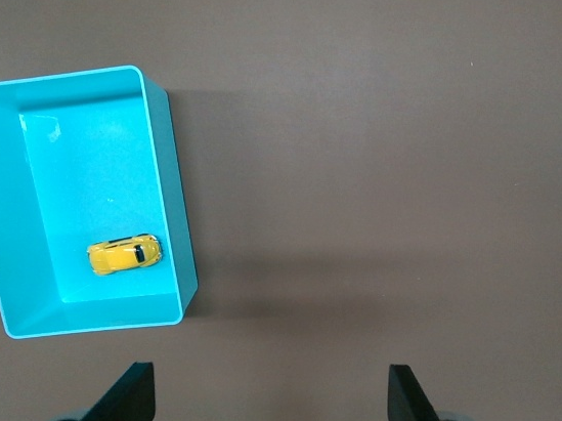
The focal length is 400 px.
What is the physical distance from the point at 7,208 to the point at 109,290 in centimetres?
17.8

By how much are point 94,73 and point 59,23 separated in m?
0.172

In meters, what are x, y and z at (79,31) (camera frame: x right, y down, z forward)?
(-0.280, -0.249, 0.568)

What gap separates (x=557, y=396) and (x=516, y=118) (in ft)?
1.432

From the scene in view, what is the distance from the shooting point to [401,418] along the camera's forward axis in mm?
126

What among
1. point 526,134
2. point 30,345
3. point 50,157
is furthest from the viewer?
point 30,345

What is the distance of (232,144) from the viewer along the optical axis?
1.879ft

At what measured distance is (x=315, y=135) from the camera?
0.561 meters

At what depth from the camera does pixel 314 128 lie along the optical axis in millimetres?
560

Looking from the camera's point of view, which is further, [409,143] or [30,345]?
[30,345]

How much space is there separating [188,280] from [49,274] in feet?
0.744

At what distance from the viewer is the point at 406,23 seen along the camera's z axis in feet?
1.737

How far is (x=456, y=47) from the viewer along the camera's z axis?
1.733 ft

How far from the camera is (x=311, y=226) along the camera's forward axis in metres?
0.581

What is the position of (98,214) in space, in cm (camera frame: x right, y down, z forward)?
(-27.2, 0.6, 60.3)

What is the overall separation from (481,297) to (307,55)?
1.420ft

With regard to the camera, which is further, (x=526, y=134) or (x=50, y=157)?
(x=50, y=157)

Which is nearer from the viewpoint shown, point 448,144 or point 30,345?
point 448,144

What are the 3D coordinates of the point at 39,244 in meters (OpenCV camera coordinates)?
(-0.354, 0.050, 0.592)

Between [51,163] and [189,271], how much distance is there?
0.855ft

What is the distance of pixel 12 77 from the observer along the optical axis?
58.5cm

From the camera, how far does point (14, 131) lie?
566 mm

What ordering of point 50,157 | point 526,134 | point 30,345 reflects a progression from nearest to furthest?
point 526,134, point 50,157, point 30,345
